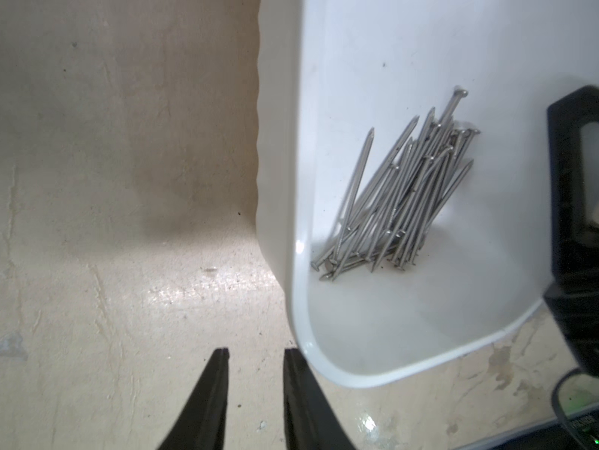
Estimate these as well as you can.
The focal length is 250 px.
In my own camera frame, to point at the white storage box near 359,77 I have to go up.
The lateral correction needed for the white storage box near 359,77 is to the right.
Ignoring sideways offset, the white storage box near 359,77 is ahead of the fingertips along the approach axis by ten centimetres.
